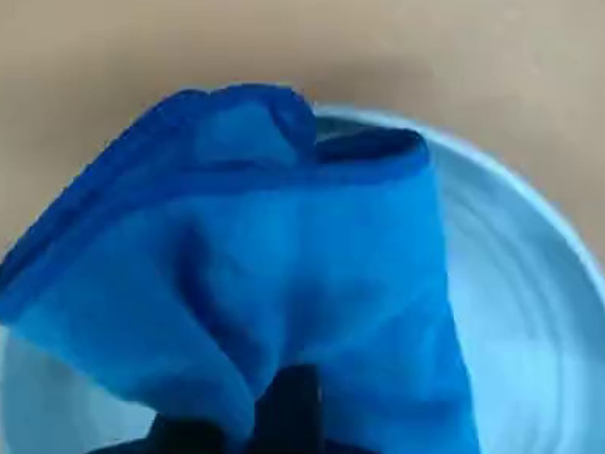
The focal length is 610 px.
Query: Which one is closer to the lens, the spot at pixel [392, 439] or the spot at pixel [512, 27], in this image?
Result: the spot at pixel [392, 439]
Query: Please give distance of the spot at pixel [392, 439] from the plastic plate seen at [544, 342]. Round it. Write numbers in words.
Result: eight centimetres
Query: Not the pixel distance, the real one: how far is the blue cloth seen at [248, 280] from the spot at pixel [541, 2]? Round it. Write numbers in words.
Result: thirteen centimetres
Query: What is the depth value of the blue cloth seen at [248, 280]? Round it. Write numbers in words.
Result: thirteen centimetres
Query: From where the camera is, is the plastic plate seen at [544, 342] the more distant one compared to the spot at pixel [233, 334]? (yes/no)
Result: yes
Query: what depth is the spot at pixel [593, 297] at
Round it. Write numbers in words.
Result: eighteen centimetres
Query: What's the z-distance of the spot at pixel [122, 109] from the camera? Round it. Write numbers in words.
Result: nineteen centimetres
Query: Find the distance between the spot at pixel [345, 80] and the camera. Round it. Write numbers in words.
Result: nineteen centimetres
